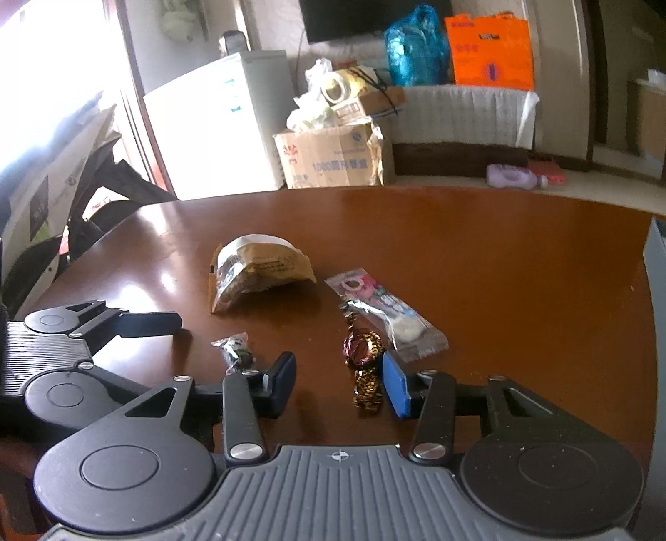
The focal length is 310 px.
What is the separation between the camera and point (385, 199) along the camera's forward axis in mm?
346

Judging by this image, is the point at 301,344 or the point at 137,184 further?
the point at 137,184

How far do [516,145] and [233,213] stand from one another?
149.1 cm

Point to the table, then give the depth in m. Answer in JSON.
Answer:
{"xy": [167, 275], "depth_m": 0.305}

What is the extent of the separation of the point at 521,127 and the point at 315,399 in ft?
5.226

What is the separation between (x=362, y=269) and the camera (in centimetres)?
24.8

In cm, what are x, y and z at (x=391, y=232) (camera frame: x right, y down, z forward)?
(4.8, -4.8, 28.7)

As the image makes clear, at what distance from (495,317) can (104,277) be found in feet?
1.504

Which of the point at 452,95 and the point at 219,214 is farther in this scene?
the point at 452,95

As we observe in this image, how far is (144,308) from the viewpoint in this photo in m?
0.262

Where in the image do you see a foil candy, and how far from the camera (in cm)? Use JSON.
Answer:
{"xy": [363, 362], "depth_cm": 15.8}

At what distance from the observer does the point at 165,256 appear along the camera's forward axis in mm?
343

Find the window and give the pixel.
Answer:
[50,83]

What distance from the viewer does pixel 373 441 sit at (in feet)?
0.448

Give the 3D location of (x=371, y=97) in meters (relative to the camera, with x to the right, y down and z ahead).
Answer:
(0.128, -0.777, 1.122)

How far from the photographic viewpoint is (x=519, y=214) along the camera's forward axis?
0.278 m

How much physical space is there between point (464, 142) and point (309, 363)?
5.179 ft

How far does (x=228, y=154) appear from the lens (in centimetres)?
162.1

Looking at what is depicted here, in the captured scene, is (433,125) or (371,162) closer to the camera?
(371,162)

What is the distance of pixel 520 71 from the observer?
1.022 m
